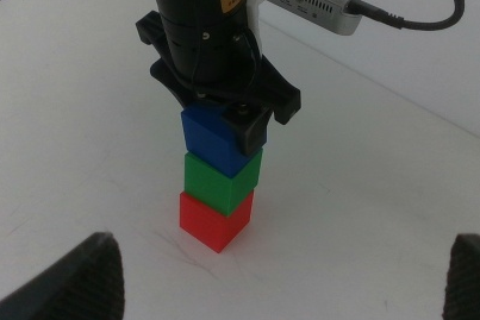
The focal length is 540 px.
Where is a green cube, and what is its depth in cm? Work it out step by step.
Position in the image: (220, 190)
Edge pixels: (185, 185), (257, 182)
Apparent size = sqrt((257 - 185)**2 + (185 - 182)**2) = 72 px
Real size ~ 6.4 cm
Distance = focal length * real size / apparent size = 540 * 6.4 / 72 = 48.0 cm
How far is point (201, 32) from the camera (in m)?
0.32
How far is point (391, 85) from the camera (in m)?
0.72
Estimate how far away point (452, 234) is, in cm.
55.5
